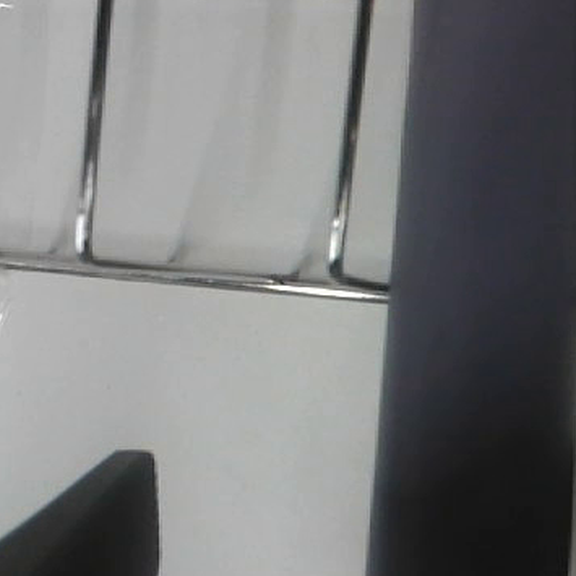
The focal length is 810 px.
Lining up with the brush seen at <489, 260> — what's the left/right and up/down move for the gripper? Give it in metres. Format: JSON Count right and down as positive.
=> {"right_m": 0.015, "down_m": -0.038}
